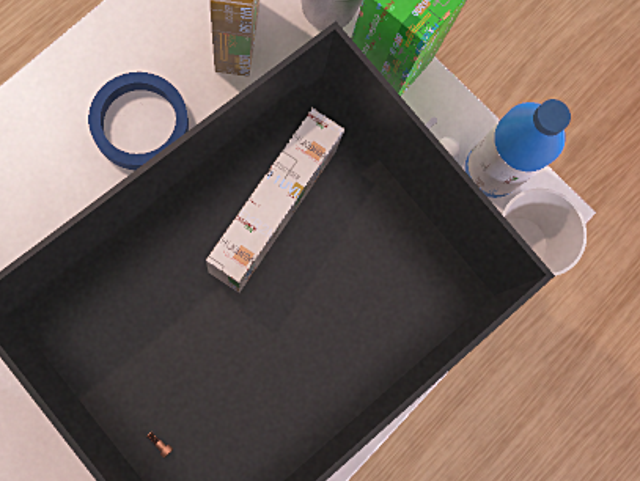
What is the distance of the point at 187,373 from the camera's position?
91.6cm

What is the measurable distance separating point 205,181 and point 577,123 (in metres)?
1.125

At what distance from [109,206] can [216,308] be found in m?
0.185

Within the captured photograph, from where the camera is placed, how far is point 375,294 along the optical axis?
3.102ft

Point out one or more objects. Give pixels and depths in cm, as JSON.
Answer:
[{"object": "bottle", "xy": [518, 146], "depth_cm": 83.0}, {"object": "cup", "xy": [549, 227], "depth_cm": 95.5}]

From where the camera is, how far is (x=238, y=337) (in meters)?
0.926

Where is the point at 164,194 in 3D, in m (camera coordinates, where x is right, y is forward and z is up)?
(-0.152, 0.893, 0.045)

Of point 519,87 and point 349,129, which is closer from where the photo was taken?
point 349,129

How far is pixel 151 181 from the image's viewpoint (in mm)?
820

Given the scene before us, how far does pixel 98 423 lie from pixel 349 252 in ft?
0.986

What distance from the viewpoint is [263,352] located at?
926 mm

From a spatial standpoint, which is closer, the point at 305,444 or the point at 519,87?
the point at 305,444

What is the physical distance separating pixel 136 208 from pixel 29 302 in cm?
14.0

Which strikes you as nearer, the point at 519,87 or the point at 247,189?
the point at 247,189

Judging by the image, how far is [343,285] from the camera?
3.098 ft

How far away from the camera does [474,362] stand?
175.0cm

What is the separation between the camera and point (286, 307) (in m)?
0.936

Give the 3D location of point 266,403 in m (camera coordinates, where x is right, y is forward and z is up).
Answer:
(-0.053, 0.918, -0.162)
